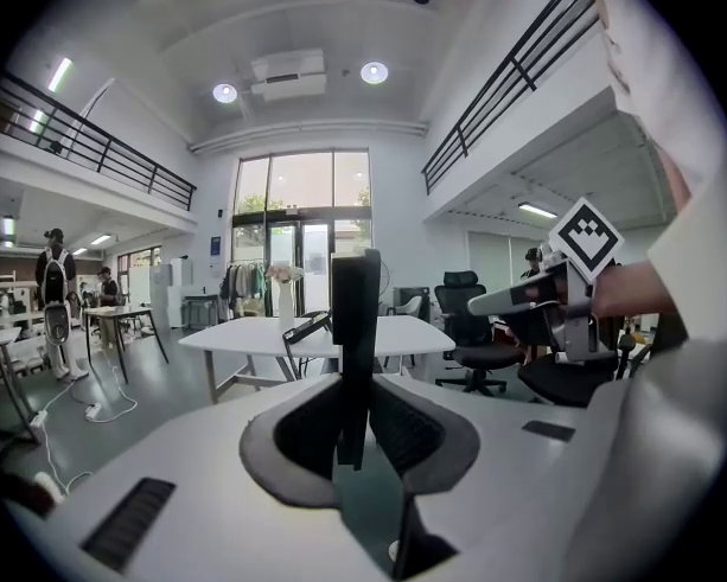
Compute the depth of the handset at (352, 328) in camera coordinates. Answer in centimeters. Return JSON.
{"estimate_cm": 10.2}
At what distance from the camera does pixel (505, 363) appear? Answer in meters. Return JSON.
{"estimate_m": 1.022}
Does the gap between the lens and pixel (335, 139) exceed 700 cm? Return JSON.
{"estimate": false}
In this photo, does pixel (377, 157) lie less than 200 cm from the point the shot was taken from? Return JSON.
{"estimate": false}
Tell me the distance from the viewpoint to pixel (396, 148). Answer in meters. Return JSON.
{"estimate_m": 3.922}
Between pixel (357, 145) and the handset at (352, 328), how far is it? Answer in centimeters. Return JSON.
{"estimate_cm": 533.5}
